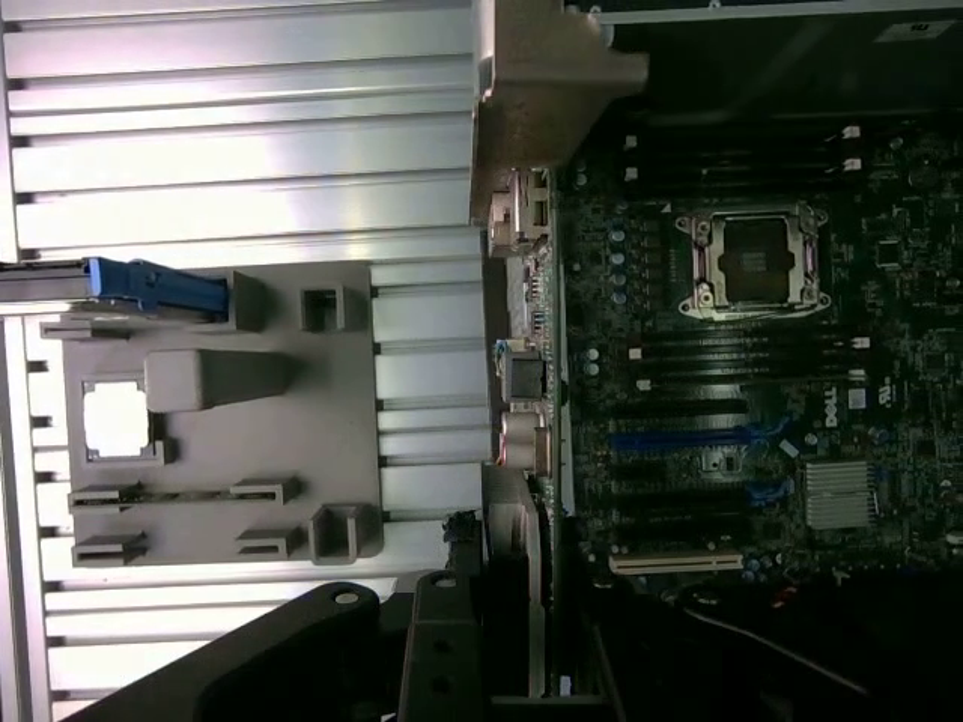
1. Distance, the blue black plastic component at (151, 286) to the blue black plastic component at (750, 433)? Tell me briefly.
I get 0.368 m.
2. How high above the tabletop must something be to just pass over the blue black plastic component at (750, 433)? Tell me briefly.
Its top is 0.016 m up.
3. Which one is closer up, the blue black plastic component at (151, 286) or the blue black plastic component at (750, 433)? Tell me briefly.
the blue black plastic component at (151, 286)
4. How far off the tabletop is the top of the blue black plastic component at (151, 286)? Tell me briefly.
Its top is 0.165 m up.
